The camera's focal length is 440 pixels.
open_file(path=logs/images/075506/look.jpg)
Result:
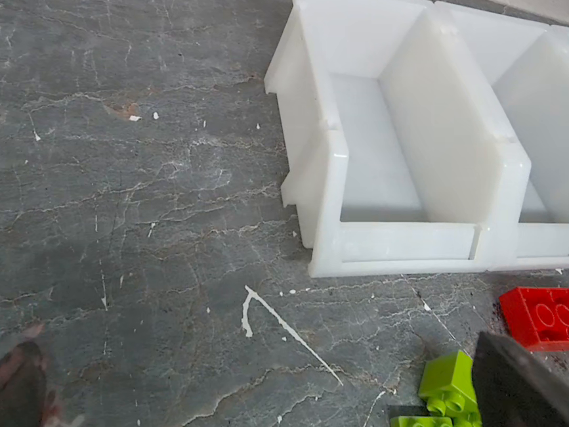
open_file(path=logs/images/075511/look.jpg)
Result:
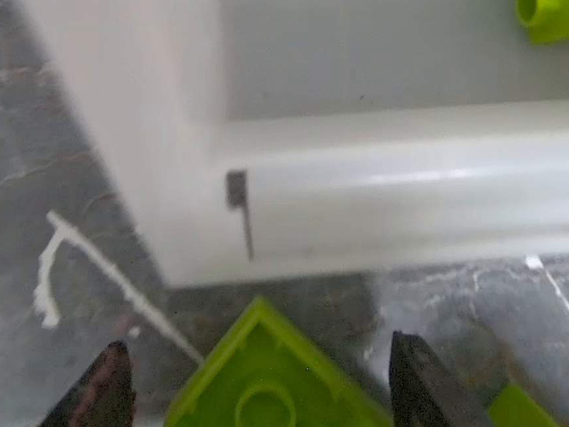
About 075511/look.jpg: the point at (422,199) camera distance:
2.7 inches
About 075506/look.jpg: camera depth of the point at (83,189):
10.0 inches
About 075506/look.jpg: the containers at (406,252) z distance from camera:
10.5 inches
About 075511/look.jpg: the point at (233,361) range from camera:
4.0 inches
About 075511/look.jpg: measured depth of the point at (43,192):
4.1 inches
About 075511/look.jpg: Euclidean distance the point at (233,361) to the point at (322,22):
2.9 inches
